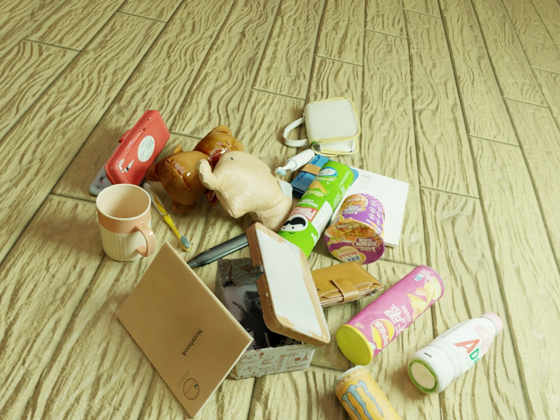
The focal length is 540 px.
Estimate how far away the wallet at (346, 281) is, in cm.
90.7
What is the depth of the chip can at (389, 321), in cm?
88.6
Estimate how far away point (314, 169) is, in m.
1.094
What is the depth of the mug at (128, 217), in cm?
88.2
